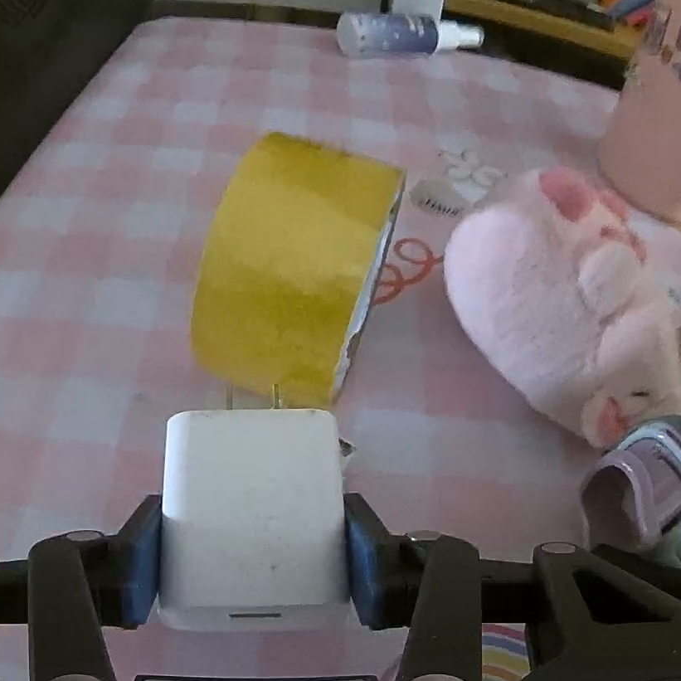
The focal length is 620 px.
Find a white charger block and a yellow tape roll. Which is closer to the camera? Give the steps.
White charger block: pixel (254, 552), depth ≈ 12.7 cm
Yellow tape roll: pixel (304, 219), depth ≈ 15.8 cm
Depths: 12.7 < 15.8
Answer: white charger block
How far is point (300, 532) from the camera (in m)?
0.129
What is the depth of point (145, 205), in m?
0.291
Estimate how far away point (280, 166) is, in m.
0.163
